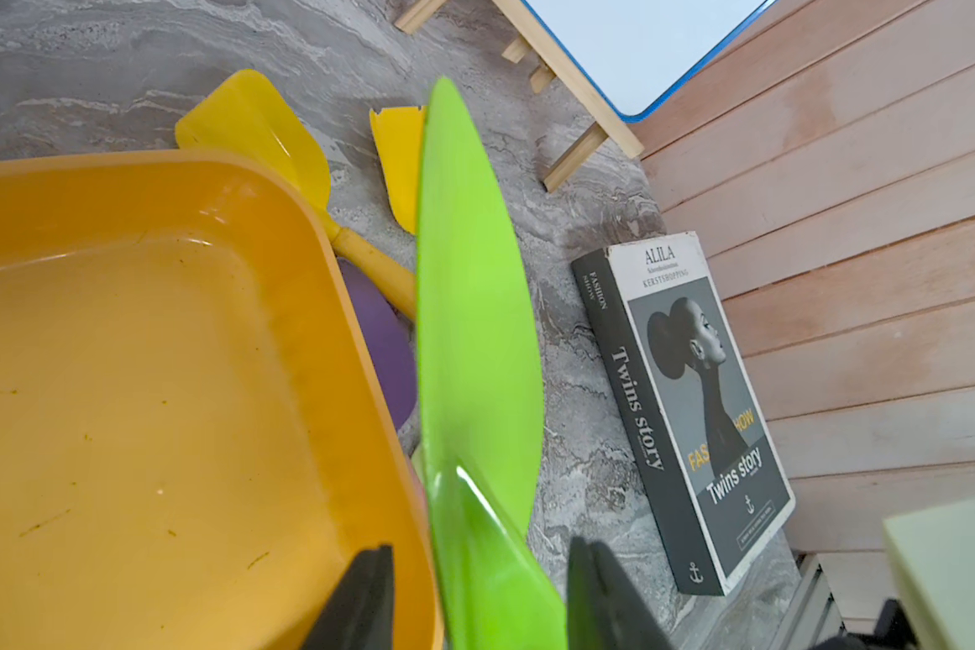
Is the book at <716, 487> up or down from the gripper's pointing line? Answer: Down
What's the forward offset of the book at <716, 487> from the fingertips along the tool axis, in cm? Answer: Approximately 27.2 cm
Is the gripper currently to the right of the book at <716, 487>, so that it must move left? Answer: Nope
